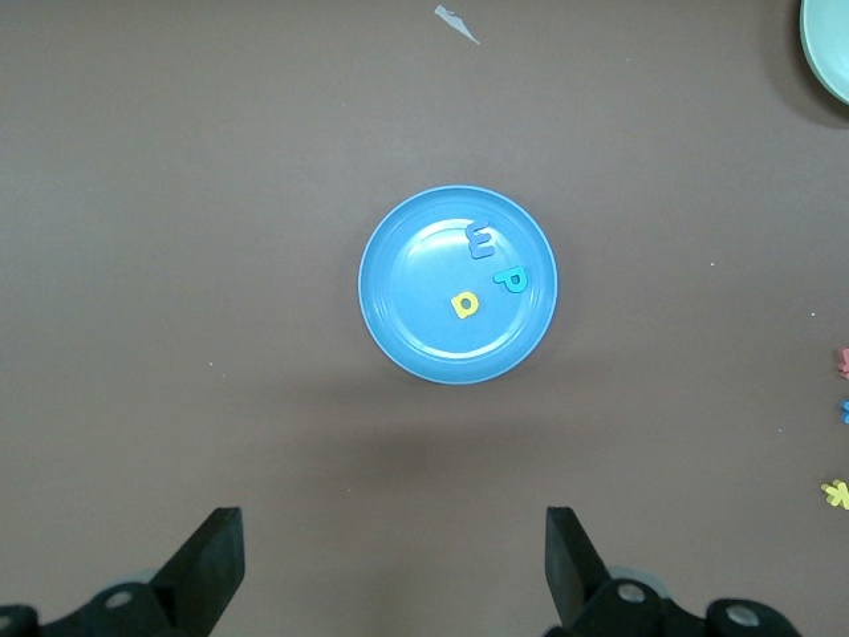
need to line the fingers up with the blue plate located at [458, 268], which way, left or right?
right

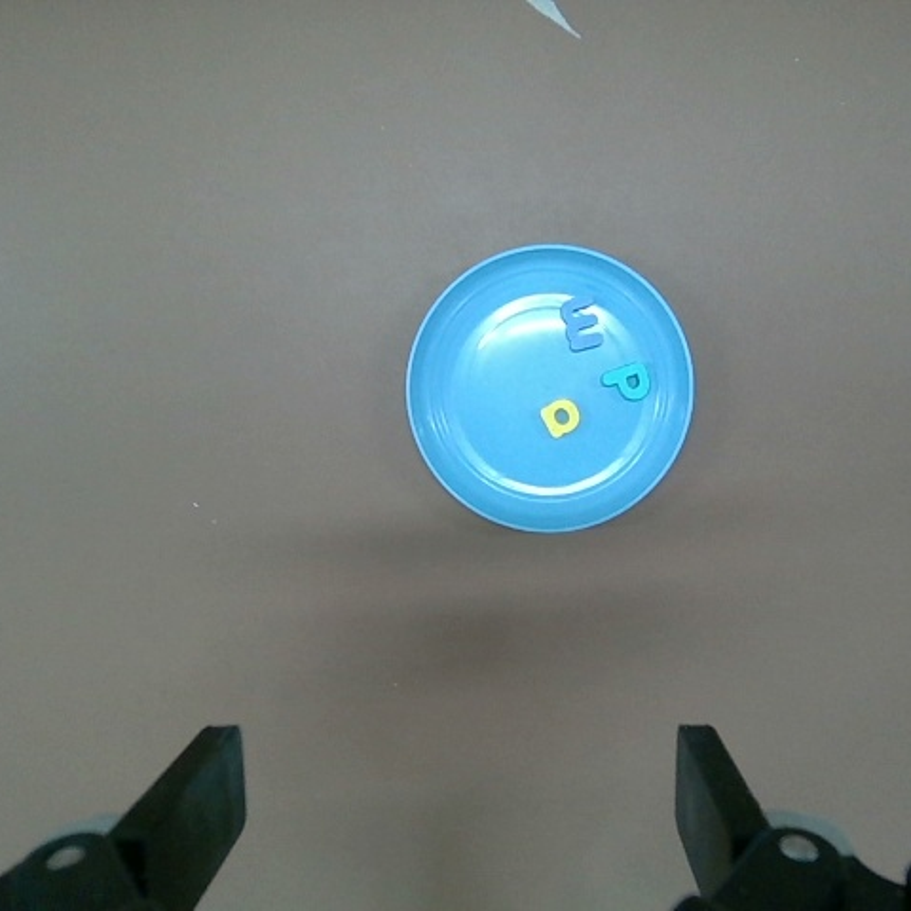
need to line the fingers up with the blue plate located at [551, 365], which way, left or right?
right

